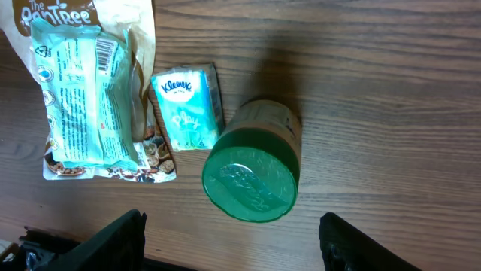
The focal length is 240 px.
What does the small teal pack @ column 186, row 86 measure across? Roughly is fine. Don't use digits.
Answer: Fifty-four millimetres.
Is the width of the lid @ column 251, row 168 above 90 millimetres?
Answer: No.
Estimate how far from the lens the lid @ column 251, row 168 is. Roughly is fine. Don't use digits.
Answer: One hundred fifty-five millimetres.
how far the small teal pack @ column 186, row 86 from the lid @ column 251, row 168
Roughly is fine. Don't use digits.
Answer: Ninety-four millimetres.
